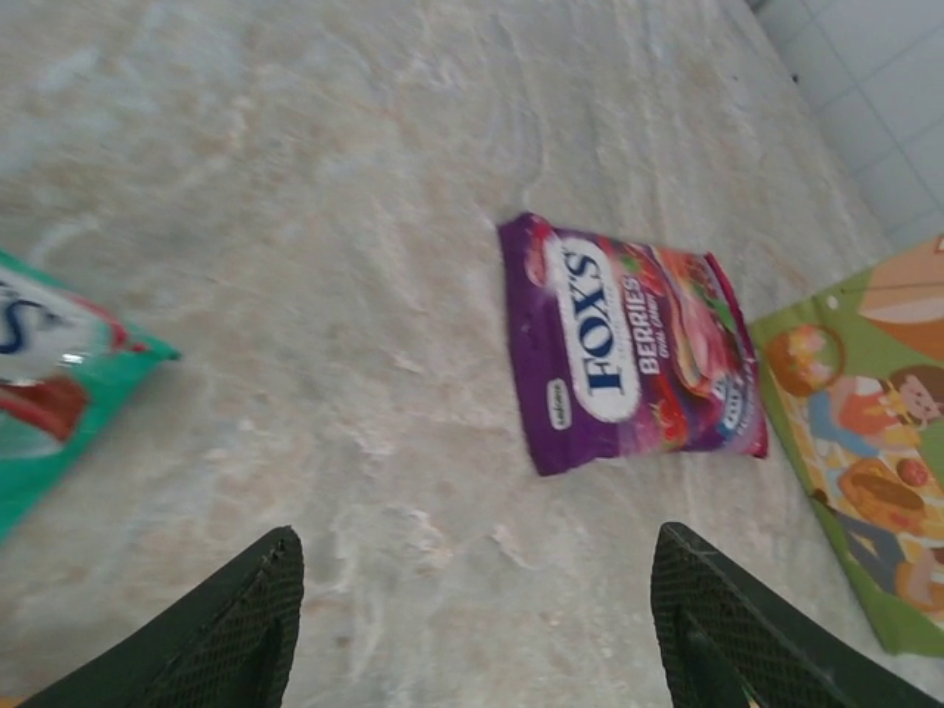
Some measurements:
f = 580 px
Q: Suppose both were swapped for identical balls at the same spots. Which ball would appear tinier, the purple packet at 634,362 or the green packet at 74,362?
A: the purple packet
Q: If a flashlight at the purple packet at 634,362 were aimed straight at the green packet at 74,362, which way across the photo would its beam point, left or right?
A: left
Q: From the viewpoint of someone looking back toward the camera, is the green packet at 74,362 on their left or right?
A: right
